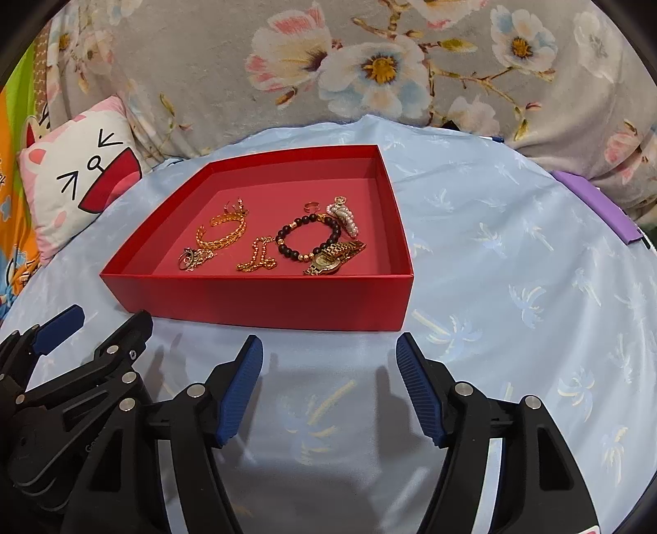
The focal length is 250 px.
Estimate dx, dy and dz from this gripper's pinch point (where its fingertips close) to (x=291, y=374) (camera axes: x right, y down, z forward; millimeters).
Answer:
(-24, 21, 12)

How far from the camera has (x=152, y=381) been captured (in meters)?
0.135

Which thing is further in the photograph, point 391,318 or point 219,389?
point 391,318

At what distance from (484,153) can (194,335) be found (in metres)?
0.477

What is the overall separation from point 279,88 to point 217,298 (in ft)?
1.554

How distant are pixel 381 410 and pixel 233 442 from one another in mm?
83

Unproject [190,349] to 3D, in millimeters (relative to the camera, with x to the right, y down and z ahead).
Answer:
(-98, 52, 155)

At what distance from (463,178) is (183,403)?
1.252 feet

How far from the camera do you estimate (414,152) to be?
353 mm

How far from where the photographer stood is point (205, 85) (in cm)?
38.2

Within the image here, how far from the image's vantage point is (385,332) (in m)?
0.156

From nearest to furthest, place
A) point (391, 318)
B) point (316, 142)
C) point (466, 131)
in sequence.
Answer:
1. point (391, 318)
2. point (316, 142)
3. point (466, 131)

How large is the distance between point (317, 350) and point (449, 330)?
87mm

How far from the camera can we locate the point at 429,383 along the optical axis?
7.8cm

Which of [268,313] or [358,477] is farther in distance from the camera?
[268,313]

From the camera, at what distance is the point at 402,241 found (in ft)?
0.488

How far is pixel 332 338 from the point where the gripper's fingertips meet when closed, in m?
0.028

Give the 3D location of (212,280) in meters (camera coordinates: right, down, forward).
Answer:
(-0.068, 0.002, 0.136)

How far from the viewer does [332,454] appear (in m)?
0.106

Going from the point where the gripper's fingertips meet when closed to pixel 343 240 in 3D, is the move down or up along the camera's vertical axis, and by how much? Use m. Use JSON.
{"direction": "up", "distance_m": 0.069}

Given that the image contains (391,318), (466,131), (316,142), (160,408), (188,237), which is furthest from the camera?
(466,131)

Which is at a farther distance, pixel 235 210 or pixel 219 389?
pixel 235 210

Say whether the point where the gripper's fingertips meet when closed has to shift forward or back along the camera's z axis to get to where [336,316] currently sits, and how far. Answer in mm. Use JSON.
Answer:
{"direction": "forward", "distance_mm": 20}

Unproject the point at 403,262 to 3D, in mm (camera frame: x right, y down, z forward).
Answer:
(42, -8, 144)

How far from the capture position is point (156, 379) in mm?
136

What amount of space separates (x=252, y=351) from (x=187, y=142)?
62.4 centimetres

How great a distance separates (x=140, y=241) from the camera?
20.1 centimetres
